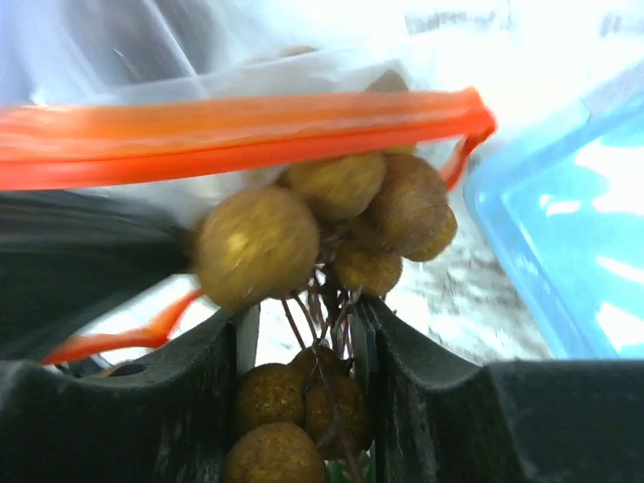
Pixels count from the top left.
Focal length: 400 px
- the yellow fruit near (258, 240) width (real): 0.03 metres
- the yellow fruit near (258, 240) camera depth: 0.09 metres
